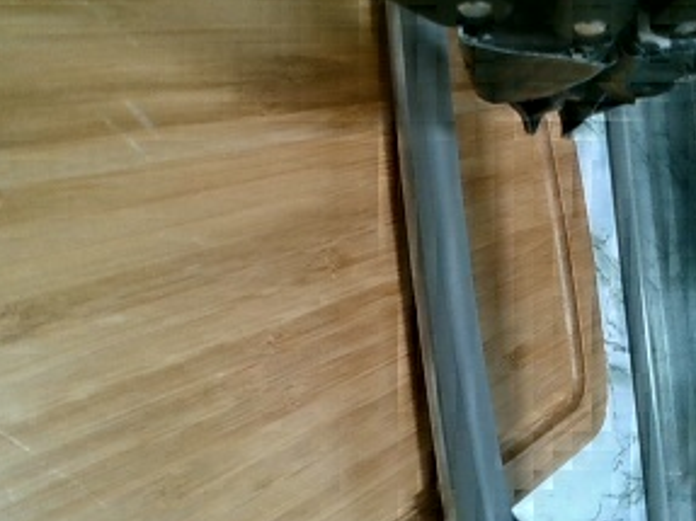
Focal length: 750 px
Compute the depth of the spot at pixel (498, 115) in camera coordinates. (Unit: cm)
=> about 25.2 cm
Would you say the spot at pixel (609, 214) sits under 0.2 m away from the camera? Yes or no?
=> no
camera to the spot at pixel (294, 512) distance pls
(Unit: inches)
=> about 7.3 in
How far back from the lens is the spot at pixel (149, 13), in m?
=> about 0.174 m
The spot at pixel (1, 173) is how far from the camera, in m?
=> about 0.151 m
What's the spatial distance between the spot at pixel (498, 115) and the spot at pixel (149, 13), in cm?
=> about 12.4 cm
